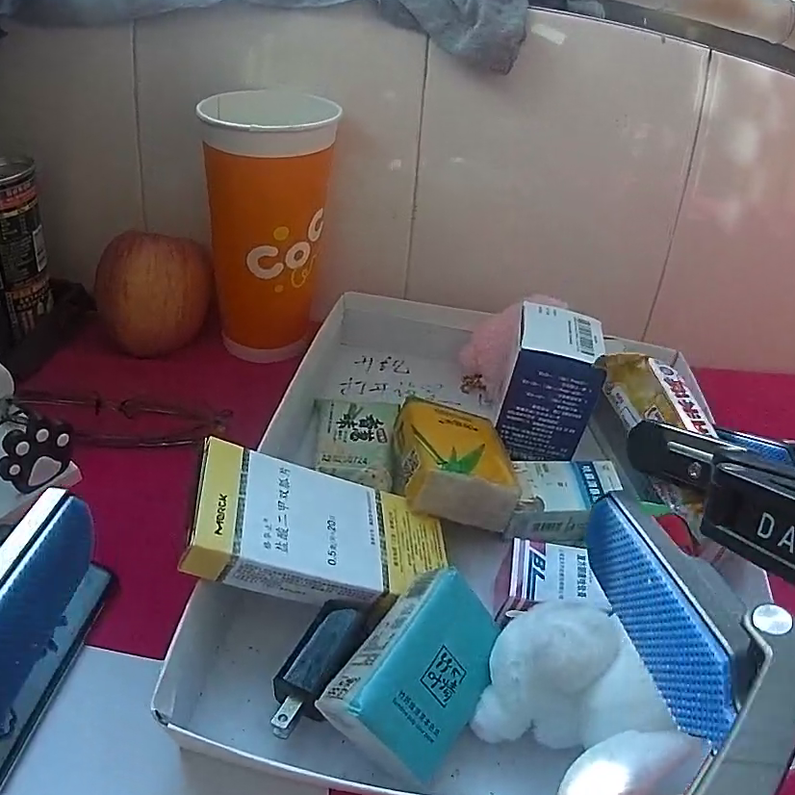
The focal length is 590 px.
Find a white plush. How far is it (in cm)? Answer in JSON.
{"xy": [568, 678], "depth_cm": 16.6}
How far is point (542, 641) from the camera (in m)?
0.176
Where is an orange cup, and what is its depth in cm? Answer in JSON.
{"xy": [269, 143], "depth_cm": 30.8}
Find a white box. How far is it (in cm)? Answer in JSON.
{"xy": [375, 347], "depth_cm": 41.8}
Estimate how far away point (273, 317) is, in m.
0.383
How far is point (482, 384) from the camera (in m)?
0.376
